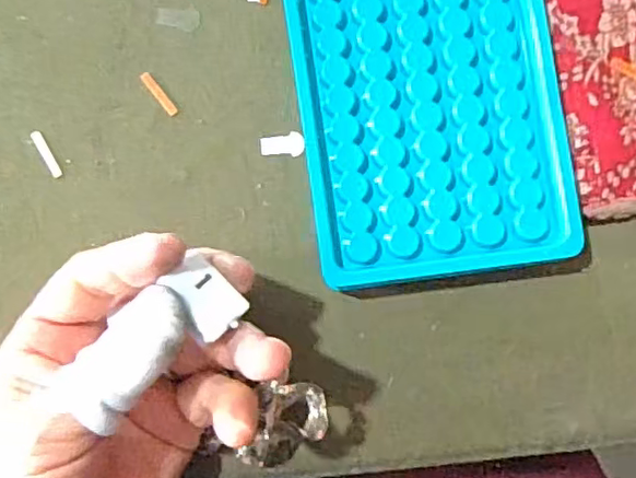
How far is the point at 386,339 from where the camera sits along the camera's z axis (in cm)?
26.6

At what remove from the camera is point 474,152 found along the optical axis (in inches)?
10.11

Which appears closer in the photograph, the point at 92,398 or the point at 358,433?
the point at 92,398

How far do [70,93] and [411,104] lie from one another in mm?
140

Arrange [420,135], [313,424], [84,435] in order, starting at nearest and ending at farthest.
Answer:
[84,435] < [313,424] < [420,135]

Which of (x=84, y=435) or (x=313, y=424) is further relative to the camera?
(x=313, y=424)

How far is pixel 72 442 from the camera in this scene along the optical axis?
7.49 inches

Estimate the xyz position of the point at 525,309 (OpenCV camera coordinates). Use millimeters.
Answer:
(80, 27, 268)

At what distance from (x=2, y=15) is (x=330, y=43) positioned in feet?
0.464

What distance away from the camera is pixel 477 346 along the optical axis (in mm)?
267

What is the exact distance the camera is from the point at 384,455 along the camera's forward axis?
261 millimetres

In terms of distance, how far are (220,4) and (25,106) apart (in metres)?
0.093

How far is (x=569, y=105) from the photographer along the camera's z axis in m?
0.268

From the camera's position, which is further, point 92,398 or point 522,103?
point 522,103

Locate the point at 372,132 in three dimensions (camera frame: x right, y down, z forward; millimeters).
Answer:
(20, -41, 255)

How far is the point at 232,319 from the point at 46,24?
0.516 feet

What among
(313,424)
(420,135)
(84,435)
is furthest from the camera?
(420,135)

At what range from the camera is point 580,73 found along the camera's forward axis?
0.269 metres

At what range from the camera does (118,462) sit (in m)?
0.219

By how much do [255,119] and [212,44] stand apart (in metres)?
0.038

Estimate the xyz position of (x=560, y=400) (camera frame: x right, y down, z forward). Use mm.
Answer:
(92, 63, 267)

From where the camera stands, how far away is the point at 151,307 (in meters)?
0.198

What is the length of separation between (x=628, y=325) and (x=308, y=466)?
136 mm
